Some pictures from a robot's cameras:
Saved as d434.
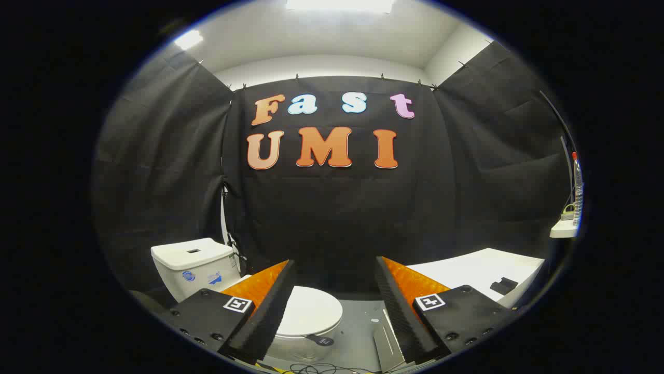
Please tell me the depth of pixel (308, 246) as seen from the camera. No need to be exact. Somewhere near 1.3 meters.
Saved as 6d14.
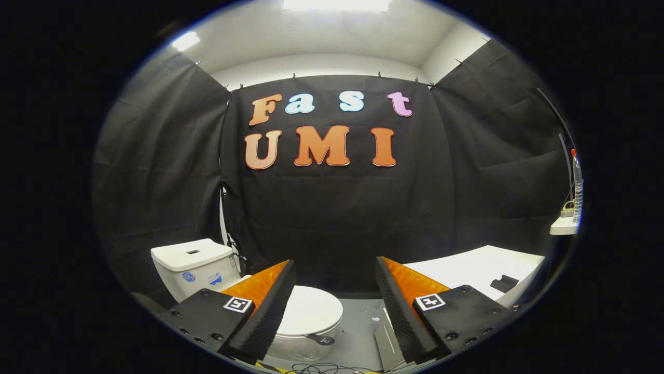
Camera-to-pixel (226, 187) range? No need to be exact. Roughly 1.3 meters.
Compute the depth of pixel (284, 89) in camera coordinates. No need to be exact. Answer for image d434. It's roughly 1.4 meters from the lens.
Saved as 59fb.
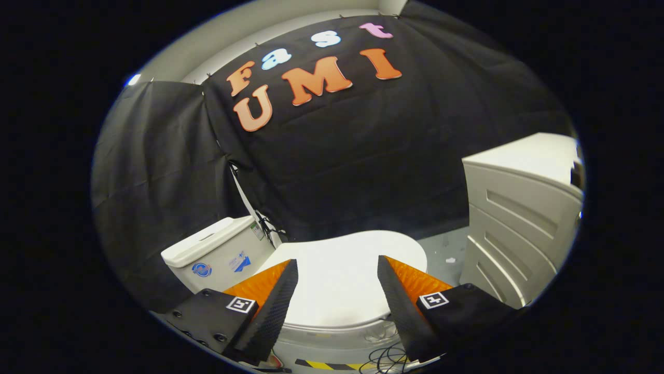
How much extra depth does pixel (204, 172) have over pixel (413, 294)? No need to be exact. Close to 0.6 meters.
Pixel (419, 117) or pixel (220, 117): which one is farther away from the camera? Pixel (220, 117) sits farther back.
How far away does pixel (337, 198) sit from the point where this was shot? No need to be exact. 0.8 meters.
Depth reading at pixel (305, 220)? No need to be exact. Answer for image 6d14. The depth is 1.3 meters.
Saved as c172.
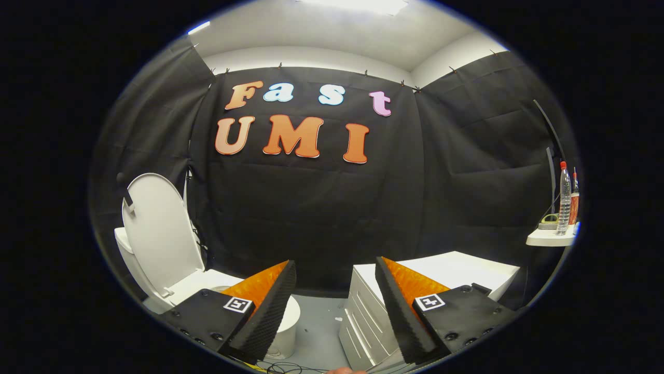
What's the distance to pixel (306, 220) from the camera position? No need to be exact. About 1.2 meters.
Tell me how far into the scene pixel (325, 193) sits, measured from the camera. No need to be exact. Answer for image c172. The camera is 1.2 meters from pixel (325, 193).
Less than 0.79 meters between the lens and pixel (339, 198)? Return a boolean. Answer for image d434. false
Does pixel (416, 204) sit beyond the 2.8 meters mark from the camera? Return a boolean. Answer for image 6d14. false
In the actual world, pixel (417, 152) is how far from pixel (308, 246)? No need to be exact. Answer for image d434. ~1.2 meters
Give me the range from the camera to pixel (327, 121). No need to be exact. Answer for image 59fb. I'd say 0.7 meters.
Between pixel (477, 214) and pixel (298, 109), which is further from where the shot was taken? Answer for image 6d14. That's pixel (298, 109).
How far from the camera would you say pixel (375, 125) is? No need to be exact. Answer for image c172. 1.3 meters, roughly.
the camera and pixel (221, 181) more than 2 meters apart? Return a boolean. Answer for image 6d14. false
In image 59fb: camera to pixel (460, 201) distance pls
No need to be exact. 0.6 meters or so.
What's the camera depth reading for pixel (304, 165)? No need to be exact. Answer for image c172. Maybe 1.2 meters.
